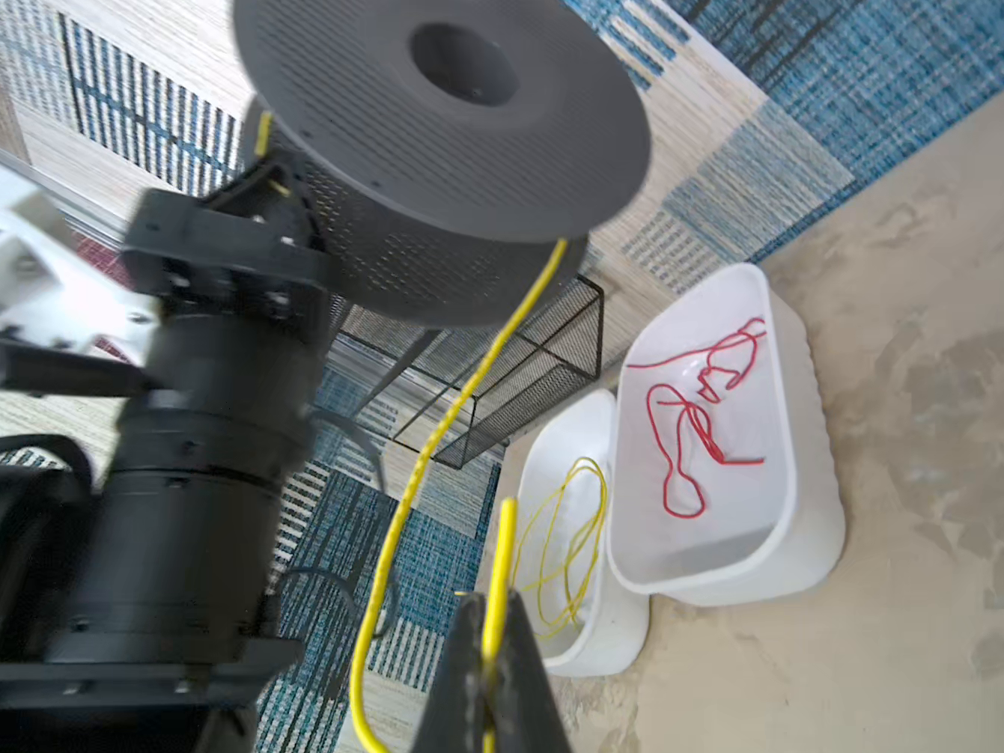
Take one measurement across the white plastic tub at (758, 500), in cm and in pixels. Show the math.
Actual span ≈ 16.3 cm
Opposite edges: (616, 458), (824, 417)
Apparent span = √((824 - 616)² + (458 - 417)²) = 212 px
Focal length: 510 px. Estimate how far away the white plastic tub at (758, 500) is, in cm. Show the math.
Depth = focal length · actual span / apparent span = 510 · 16.3 / 212 = 39.2 cm
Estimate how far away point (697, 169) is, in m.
0.494
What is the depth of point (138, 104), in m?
0.585
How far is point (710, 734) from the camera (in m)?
0.327
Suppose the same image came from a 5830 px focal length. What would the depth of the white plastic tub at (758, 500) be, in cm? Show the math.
Depth = focal length · actual span / apparent span = 5830 · 16.3 / 212 = 448.2 cm
